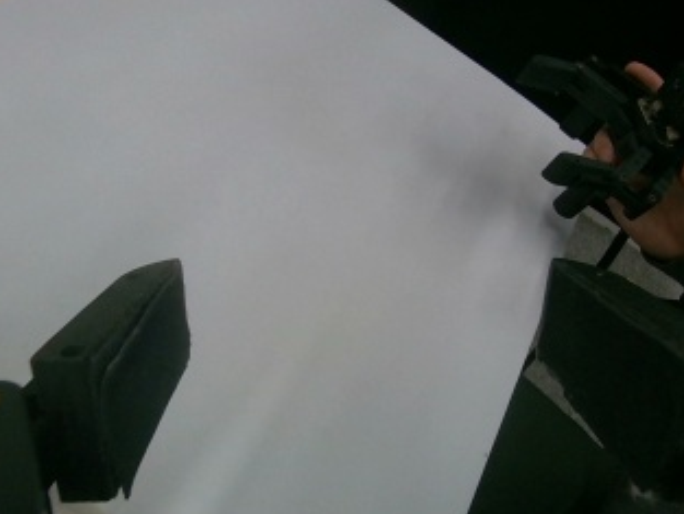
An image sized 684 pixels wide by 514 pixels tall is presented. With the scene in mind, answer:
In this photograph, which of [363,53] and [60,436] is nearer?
[60,436]

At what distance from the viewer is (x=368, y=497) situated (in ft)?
0.906

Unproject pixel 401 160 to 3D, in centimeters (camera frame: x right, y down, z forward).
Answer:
(5.3, -8.7, 43.4)

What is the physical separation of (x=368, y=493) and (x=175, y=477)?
4.34 inches

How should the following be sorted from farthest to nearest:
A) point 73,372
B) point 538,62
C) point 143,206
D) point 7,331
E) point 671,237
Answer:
point 671,237, point 538,62, point 143,206, point 7,331, point 73,372

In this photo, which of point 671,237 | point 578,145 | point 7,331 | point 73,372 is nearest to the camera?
point 73,372

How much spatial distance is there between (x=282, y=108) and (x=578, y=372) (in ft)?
1.221

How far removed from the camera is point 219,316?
29.8 cm

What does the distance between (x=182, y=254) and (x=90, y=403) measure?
25.9 cm

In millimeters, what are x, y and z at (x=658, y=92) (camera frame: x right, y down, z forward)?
(233, -121, 359)

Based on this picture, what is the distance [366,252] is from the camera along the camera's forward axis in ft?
1.205

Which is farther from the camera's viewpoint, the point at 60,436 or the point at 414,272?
the point at 414,272

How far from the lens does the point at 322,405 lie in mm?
293

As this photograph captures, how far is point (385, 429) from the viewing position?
301 millimetres

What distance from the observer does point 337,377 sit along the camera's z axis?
0.307 metres

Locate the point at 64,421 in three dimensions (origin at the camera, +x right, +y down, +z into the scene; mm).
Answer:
(-37, 22, 61)

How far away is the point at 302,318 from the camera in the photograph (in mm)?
319

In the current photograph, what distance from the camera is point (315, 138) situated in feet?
1.335

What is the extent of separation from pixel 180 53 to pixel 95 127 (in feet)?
0.371

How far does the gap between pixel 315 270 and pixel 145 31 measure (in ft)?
0.844

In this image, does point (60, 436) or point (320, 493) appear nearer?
point (60, 436)

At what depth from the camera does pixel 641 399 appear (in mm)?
71

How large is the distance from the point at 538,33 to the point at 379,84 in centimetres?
47.2
